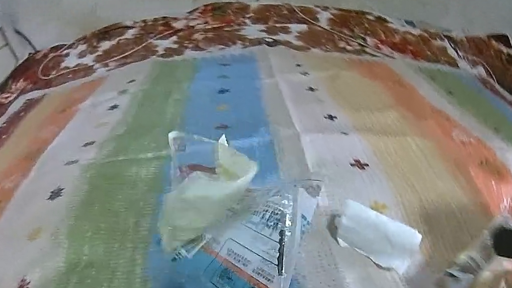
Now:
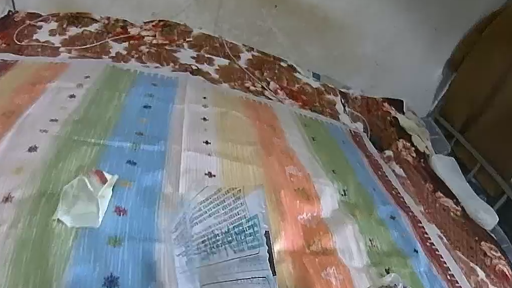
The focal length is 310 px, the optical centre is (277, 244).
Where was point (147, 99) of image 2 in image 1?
[221, 83]
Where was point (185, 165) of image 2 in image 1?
[314, 156]
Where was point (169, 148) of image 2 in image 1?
[277, 135]
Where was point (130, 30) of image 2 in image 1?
[175, 25]
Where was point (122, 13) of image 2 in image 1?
[158, 11]
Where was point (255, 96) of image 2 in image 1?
[357, 55]
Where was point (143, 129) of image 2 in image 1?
[225, 119]
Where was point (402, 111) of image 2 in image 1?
[511, 46]
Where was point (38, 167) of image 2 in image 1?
[63, 221]
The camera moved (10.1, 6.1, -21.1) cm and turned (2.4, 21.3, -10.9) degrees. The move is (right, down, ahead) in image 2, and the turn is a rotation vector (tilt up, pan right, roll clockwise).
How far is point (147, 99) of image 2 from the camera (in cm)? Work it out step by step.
Same point in image 1: (221, 83)
Lens distortion: too large to triangulate
Estimated depth: about 63.4 cm
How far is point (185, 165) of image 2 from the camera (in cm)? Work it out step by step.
Same point in image 1: (314, 156)
Lens distortion: too large to triangulate
Estimated depth: about 52.8 cm
